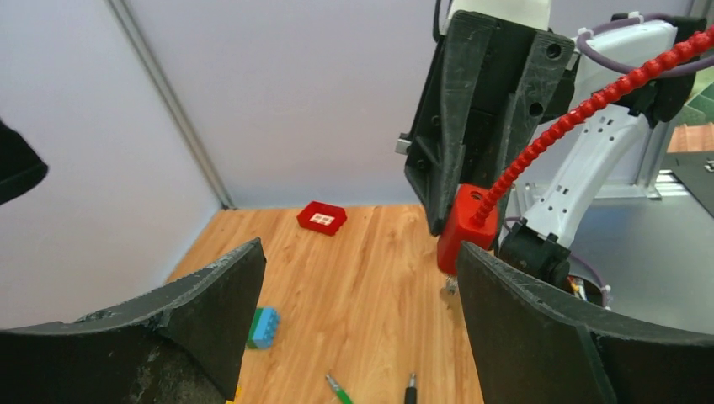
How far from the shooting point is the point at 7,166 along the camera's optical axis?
0.306 metres

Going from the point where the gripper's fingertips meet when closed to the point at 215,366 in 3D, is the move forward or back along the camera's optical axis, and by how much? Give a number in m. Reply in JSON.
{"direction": "back", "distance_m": 0.050}

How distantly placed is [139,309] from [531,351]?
87 millimetres

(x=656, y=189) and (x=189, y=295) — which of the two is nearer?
(x=189, y=295)

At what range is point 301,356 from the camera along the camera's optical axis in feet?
1.966

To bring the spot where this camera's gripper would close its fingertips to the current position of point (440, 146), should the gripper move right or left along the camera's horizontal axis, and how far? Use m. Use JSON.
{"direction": "right", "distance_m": 0.045}

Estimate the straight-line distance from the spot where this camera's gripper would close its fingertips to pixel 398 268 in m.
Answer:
0.572

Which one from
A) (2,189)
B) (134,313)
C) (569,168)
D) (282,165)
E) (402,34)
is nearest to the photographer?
(134,313)

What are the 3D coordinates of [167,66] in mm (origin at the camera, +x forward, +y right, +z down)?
(811, -442, -312)

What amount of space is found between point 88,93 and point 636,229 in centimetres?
105.3

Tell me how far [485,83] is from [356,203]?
0.755m

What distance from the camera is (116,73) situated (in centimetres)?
73.7

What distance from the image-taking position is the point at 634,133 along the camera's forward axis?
462 millimetres

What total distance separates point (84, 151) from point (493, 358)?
0.810 metres

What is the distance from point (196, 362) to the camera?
0.087 m

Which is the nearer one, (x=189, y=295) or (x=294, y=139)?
(x=189, y=295)

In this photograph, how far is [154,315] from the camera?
0.243ft

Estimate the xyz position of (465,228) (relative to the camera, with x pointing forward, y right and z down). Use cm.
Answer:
(15.2, 4.2, 1.0)

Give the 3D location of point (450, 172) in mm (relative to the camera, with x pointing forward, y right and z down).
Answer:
(183, 44, -17)

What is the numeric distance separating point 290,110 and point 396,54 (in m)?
0.269

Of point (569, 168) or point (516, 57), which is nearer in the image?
point (516, 57)

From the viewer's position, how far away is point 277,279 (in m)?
0.748

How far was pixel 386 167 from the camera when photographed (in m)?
0.871

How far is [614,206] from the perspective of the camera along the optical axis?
0.717 meters

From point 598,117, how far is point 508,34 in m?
0.368

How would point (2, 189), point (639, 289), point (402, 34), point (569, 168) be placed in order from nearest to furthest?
point (2, 189) → point (569, 168) → point (639, 289) → point (402, 34)

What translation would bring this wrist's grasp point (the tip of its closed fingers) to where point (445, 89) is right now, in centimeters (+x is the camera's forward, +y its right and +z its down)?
(4.5, 4.5, -7.9)
